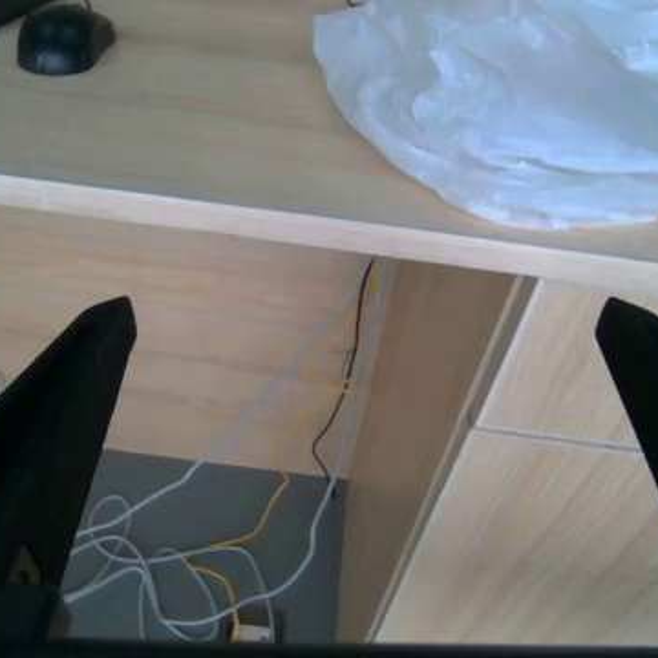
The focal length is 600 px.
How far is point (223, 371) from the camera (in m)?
1.05
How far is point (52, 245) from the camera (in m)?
0.90
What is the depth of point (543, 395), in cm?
36.2
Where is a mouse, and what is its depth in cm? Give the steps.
Pixel: (64, 35)
Opposite edges: (19, 41), (114, 41)
Apparent size = 114 - 19 = 95 px
True size ~ 6.5 cm
Distance = focal length * true size / apparent size = 600 * 6.5 / 95 = 41.1 cm
